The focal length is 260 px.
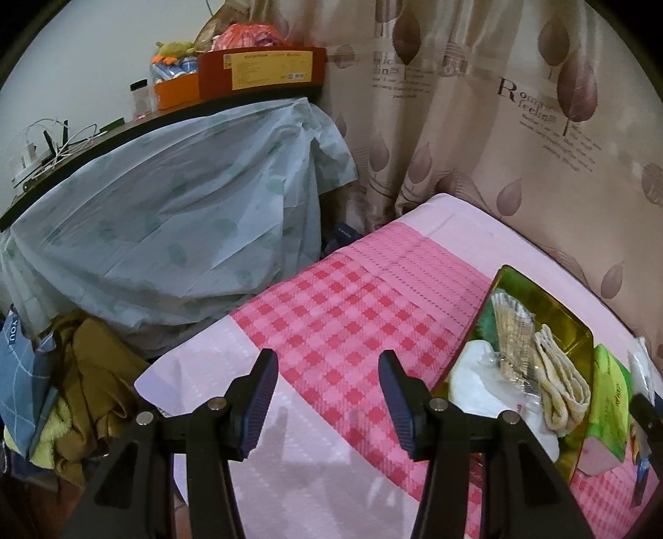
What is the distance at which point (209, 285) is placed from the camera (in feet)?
2.056

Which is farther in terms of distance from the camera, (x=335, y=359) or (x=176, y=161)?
(x=176, y=161)

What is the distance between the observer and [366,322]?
25.5cm

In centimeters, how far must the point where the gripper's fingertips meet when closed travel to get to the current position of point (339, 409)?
9.3

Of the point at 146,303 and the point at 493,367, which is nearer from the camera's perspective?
the point at 493,367

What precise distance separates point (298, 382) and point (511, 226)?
1.653 feet

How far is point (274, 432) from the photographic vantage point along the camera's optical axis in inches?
6.96

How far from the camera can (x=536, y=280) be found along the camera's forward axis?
1.032 ft

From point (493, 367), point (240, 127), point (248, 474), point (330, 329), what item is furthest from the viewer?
point (240, 127)

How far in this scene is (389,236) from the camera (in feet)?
1.185

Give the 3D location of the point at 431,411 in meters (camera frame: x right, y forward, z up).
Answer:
(0.034, 0.071, -0.041)

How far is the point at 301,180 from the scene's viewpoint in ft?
2.084

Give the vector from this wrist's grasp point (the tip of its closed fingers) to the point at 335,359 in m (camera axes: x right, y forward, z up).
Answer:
(0.008, 0.094, -0.033)

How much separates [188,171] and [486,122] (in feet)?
2.093

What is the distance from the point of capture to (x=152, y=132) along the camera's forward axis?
35.6 cm

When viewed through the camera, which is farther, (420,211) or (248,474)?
(420,211)

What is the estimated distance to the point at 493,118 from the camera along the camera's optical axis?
33.0 centimetres

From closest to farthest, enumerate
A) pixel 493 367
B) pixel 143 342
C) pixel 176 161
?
pixel 493 367 → pixel 176 161 → pixel 143 342

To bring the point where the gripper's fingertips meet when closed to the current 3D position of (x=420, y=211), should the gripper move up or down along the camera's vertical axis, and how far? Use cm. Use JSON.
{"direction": "up", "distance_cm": 16.7}

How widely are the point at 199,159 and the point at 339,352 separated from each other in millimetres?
517

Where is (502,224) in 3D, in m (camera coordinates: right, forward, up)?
(0.362, 0.424, 0.125)

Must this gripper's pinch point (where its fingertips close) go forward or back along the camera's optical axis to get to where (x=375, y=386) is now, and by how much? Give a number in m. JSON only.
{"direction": "forward", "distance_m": 0.077}

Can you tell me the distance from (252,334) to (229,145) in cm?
48.6

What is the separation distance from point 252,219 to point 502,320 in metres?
0.588

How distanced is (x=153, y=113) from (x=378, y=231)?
70.0 centimetres

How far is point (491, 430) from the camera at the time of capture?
0.061 m

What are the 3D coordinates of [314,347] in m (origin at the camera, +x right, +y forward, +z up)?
(-0.011, 0.233, -0.058)
